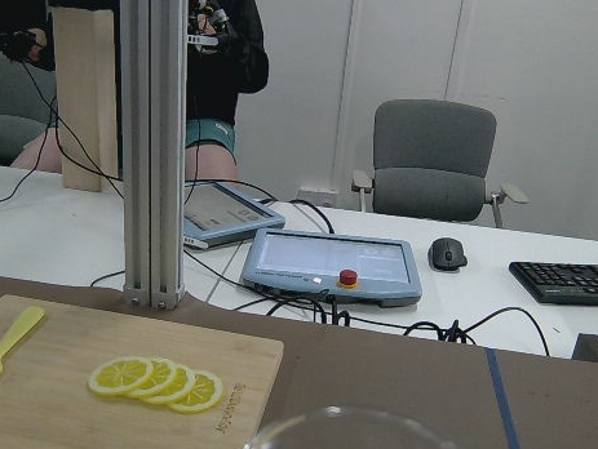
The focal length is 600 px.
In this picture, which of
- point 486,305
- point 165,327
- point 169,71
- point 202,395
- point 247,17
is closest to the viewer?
point 202,395

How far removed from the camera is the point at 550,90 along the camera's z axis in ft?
8.01

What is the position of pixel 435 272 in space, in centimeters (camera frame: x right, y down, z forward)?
(25.7, 9.1, 112.3)

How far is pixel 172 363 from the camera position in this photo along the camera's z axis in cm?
57.3

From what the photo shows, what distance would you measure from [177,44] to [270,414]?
1.225ft

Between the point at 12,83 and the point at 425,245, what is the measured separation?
190.1 centimetres

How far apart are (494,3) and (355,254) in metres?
1.68

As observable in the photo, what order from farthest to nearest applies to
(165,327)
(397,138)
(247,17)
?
(397,138)
(247,17)
(165,327)

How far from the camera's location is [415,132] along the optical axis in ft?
7.09

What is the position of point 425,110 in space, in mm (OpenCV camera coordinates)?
(452, -408, 2137)

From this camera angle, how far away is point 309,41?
246.8 centimetres

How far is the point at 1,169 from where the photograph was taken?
1.46m

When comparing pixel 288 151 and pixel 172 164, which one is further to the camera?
pixel 288 151

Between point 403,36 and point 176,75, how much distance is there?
6.512 ft

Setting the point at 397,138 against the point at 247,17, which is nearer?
the point at 247,17

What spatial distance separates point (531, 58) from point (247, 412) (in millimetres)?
2268

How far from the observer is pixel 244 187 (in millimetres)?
1401

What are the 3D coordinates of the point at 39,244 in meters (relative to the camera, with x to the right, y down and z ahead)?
(-0.476, 0.037, 1.092)

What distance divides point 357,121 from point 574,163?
0.94m

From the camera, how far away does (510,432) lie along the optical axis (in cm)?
56.8

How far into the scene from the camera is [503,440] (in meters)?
0.56

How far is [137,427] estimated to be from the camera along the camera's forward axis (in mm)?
505

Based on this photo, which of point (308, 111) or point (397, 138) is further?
point (308, 111)
